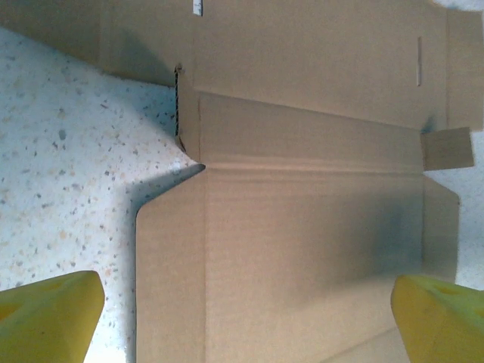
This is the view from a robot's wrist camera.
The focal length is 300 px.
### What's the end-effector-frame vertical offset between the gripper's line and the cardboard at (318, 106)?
1.6 cm up

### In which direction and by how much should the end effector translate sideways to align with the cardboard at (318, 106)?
6.1 cm to the right

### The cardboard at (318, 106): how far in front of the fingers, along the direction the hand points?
18.7 cm

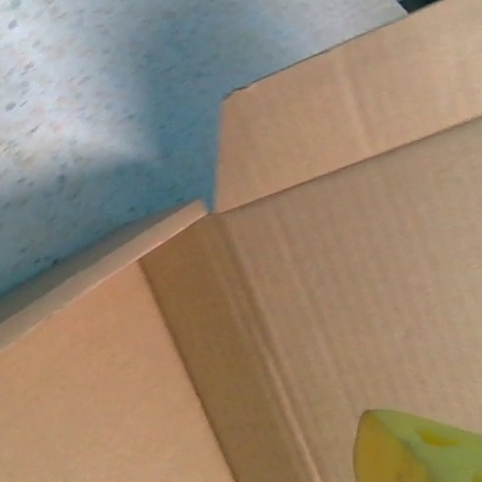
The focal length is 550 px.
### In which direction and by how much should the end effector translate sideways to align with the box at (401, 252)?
9.4 cm to the right

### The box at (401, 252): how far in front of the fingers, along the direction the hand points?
13.0 cm

